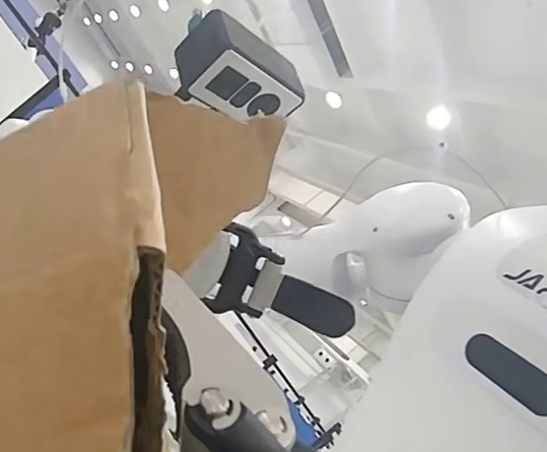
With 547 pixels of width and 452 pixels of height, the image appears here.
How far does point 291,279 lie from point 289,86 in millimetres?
100

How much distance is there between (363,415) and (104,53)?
7.32m

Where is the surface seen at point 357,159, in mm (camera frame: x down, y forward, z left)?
(-844, 6848, -1062)

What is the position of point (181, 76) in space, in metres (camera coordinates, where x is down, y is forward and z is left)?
(-0.076, 0.250, 0.046)

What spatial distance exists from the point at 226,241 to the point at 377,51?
5883 millimetres

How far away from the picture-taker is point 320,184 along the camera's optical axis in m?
7.25

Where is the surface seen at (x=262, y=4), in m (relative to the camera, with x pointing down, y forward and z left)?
(-2.726, 6.377, 0.152)

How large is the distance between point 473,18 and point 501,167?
1.51 m

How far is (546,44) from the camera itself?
4.54m

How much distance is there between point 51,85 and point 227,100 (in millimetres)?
2966

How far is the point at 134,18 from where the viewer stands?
715.5 cm

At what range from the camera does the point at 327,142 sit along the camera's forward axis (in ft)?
23.57

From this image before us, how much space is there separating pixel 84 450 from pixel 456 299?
0.37 metres

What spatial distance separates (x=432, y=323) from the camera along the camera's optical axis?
1.290 feet

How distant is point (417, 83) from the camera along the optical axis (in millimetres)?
5646

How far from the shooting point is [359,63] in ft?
19.77

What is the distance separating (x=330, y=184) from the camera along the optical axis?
280.97 inches

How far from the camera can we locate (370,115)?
637.0 cm
